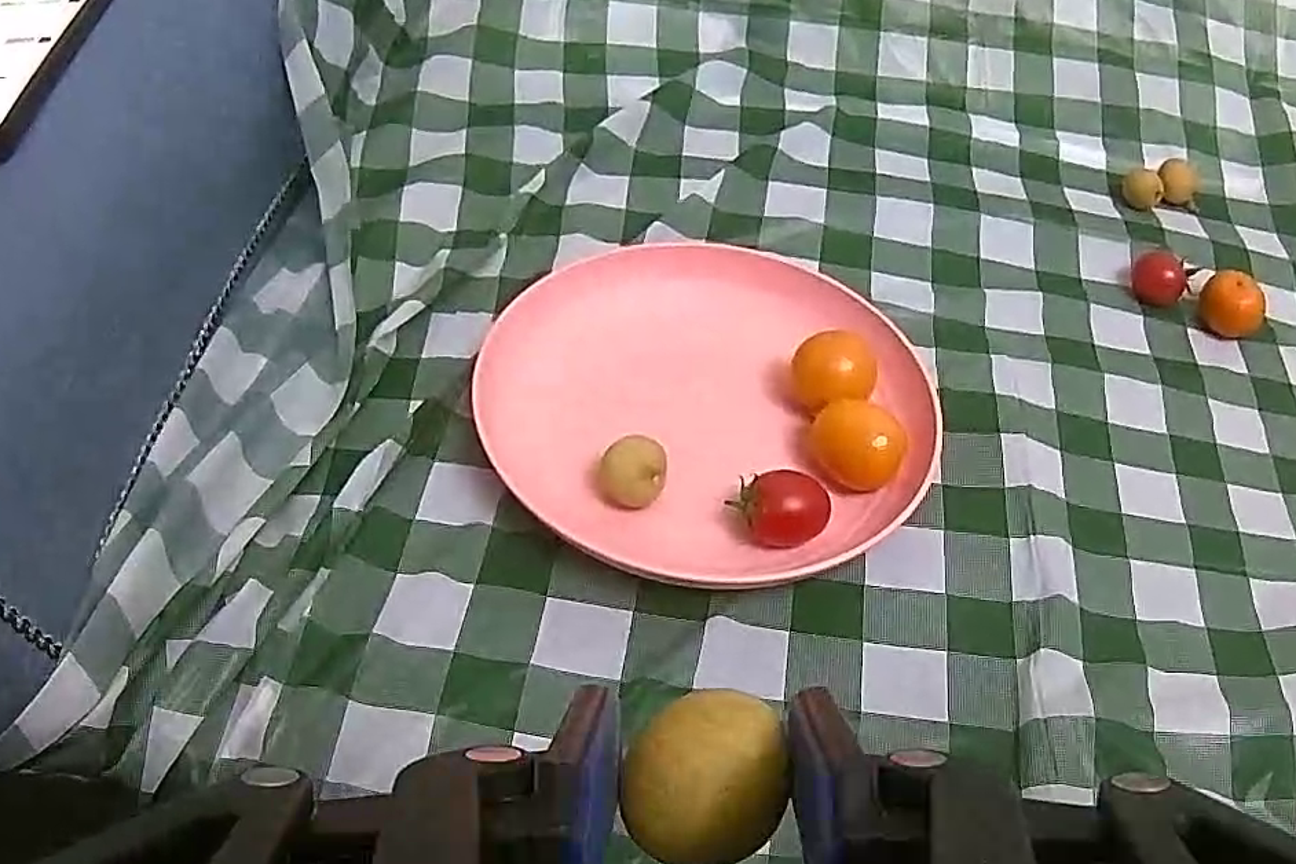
Determine if the orange fruit at (861,446) sits right or left of the pink plate at (663,341) in the picture. right
Picture-wise, does getting the tomato at (786,508) to the pink plate at (663,341) require moving it down or up? up
Is the pink plate at (663,341) too wide for a 5.4 inches grip? Yes.
As the camera sees it, how much left or right, up or down, and forward or back does the tomato at (786,508) need to travel to get to the orange fruit at (861,446)? (Unit: inches) Count right and up and forward as positive. 1.3, 0.9, 0.9
